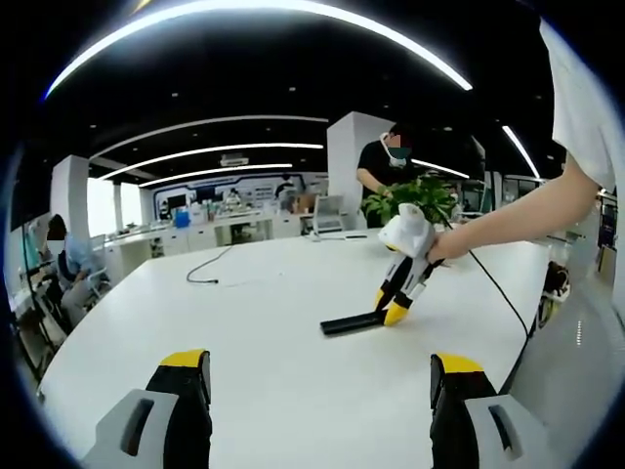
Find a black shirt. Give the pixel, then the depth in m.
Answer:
[381, 167], 1.335 m

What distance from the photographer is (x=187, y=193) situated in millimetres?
4553

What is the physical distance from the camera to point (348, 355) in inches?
11.11

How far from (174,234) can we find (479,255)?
3021 mm

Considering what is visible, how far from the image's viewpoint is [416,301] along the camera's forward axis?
1.385 ft

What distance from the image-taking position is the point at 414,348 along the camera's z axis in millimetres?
279

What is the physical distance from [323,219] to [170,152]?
4.28 meters

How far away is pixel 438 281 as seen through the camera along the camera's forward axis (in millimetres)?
507

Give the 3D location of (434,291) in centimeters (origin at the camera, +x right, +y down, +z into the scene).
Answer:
(27.4, 9.5, 45.7)

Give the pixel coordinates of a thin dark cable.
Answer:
[205,264]

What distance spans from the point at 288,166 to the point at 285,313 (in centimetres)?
543.0

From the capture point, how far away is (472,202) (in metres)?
5.29

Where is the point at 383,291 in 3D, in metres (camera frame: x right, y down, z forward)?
(0.111, 0.071, 0.371)

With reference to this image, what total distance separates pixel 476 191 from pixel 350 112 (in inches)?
196.08

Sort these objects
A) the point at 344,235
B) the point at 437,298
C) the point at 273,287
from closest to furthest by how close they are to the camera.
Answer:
1. the point at 437,298
2. the point at 273,287
3. the point at 344,235

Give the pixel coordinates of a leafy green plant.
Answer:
[410, 199]

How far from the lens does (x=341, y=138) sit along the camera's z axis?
3.26 meters

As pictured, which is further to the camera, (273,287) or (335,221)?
(335,221)

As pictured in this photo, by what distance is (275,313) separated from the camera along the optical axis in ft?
1.33

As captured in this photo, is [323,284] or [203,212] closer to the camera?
[323,284]
